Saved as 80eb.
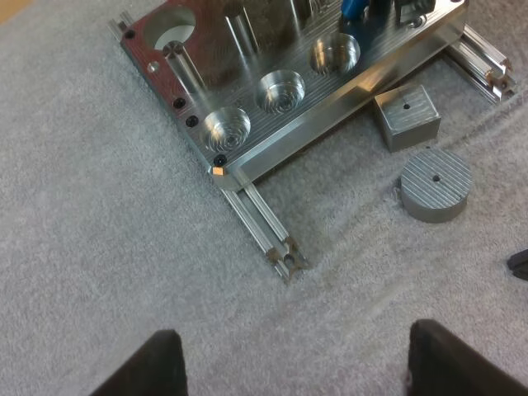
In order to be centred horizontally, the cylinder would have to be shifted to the right.
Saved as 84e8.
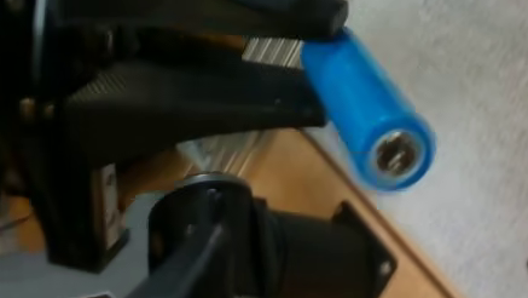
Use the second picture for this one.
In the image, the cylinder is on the right.
